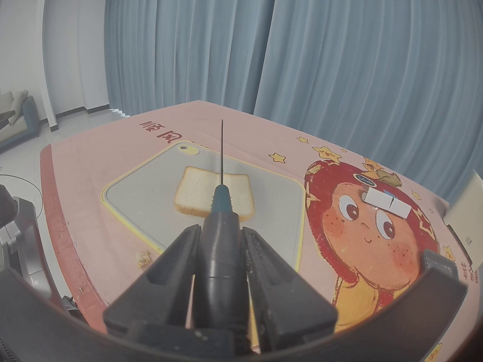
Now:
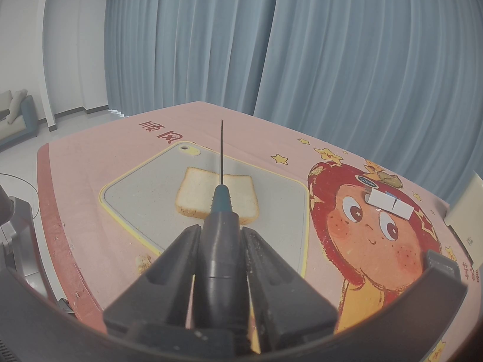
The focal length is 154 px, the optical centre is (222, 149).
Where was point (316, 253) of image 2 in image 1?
[310, 250]
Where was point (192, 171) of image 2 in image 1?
[191, 170]
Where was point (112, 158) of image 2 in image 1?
[113, 159]
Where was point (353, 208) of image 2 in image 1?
[349, 206]
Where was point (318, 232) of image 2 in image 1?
[313, 230]
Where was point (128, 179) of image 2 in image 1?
[129, 179]
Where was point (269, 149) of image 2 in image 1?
[267, 148]
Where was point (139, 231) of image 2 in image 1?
[140, 228]
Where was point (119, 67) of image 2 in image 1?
[120, 66]
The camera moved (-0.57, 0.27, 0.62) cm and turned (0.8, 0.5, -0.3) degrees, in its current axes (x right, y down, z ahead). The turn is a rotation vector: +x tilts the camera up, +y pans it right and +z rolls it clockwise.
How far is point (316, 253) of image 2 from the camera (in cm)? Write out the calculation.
In image 1: (310, 250)
Lens distortion: too large to triangulate
Depth ~ 13.4 cm
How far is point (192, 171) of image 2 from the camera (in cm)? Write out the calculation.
In image 1: (191, 170)
Lens distortion: small
With the camera's turn undone = (191, 170) rotated by (-0.8, -0.5, 0.3) degrees = (189, 172)
Shift in x = 189 - 192 = -3 px, too small to triangulate
Depth ~ 21.4 cm
